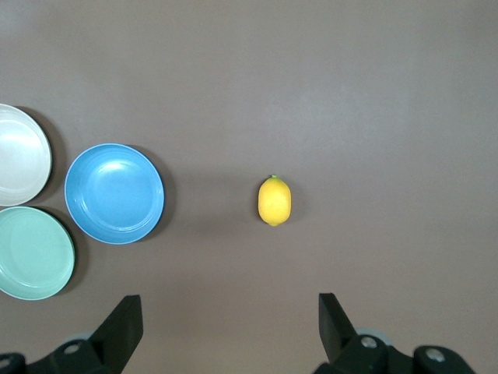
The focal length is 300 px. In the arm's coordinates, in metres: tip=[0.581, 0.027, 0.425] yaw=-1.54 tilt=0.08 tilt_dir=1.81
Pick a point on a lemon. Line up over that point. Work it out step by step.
Lemon: pixel (274, 198)
Where the gripper would land: (259, 192)
Offset right in the image ~ 0.027 m
Offset up in the image ~ -0.007 m
Image right, in the arm's axes = (cos(yaw), sin(yaw)) = (cos(-1.54), sin(-1.54)) = (0.031, -1.000)
Image up, in the arm's axes = (-sin(yaw), cos(yaw)) = (1.000, 0.031)
Move = offset right * image right + offset up * image up = 0.027 * (0.031, -1.000) + (-0.007) * (1.000, 0.031) = (-0.006, -0.027) m
Goal = tip + move = (0.581, 0.027) + (-0.006, -0.027) = (0.575, 0.000) m
Length of the move = sqrt((-0.006)**2 + (-0.027)**2) = 0.028 m
Lined up before the move (within 0.02 m)? 0.028 >= 0.02, so no
